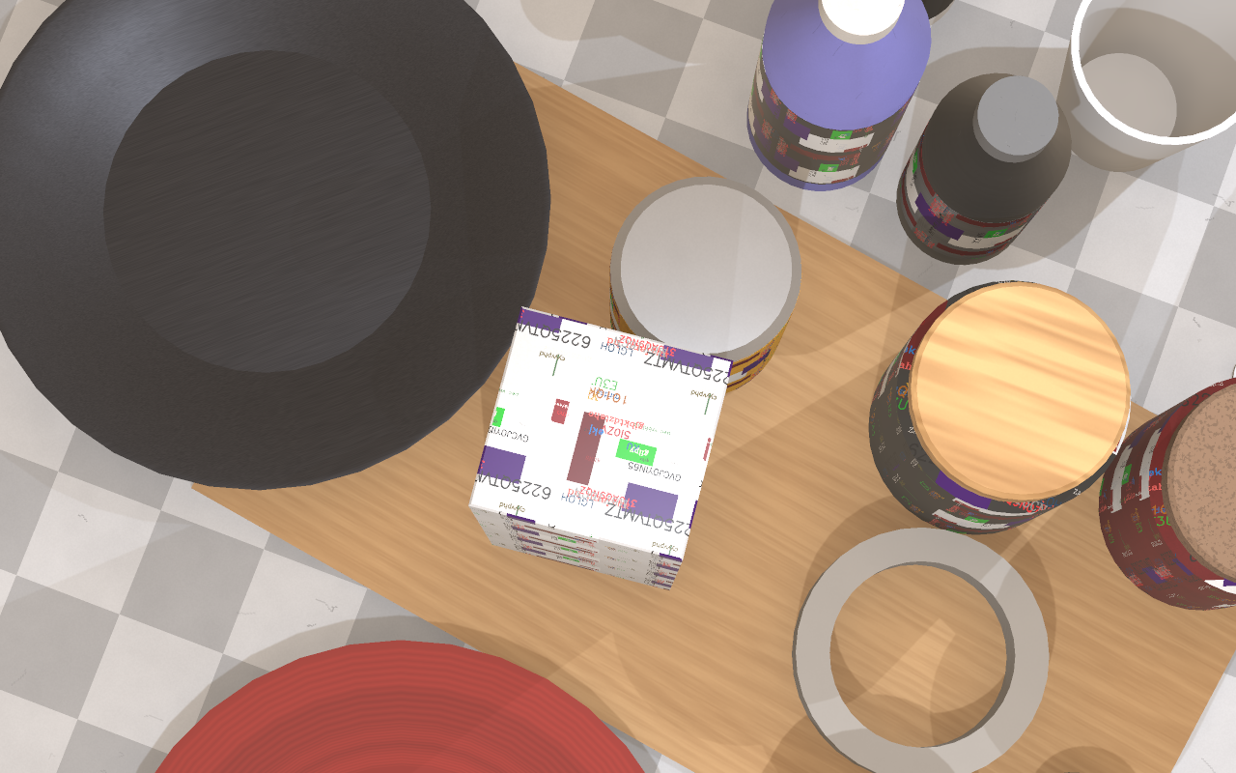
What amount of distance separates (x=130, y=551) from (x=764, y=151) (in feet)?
1.034

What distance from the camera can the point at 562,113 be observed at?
115.8 centimetres

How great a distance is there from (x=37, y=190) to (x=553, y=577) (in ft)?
0.892

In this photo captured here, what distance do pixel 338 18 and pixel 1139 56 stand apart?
13.54 inches

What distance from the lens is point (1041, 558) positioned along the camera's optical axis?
3.720ft

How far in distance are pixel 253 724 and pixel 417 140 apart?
25.5 centimetres

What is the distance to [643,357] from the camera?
94.5cm

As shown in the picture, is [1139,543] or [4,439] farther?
[4,439]

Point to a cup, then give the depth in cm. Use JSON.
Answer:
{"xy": [1148, 78], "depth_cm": 115.9}

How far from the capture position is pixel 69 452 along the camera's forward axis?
1.141 m

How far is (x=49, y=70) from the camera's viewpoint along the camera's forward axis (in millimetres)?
1140

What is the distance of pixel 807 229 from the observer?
115.1 cm

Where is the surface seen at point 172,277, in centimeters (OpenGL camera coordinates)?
(-18.9, 4.6, -114.4)

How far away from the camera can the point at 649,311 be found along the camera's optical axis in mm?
1035

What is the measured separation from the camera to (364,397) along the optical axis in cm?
113.0

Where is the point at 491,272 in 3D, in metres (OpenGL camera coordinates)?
(-0.053, 0.048, -1.133)

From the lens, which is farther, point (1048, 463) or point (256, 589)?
point (256, 589)

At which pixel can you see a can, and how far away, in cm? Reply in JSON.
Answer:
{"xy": [707, 272], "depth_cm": 103.7}
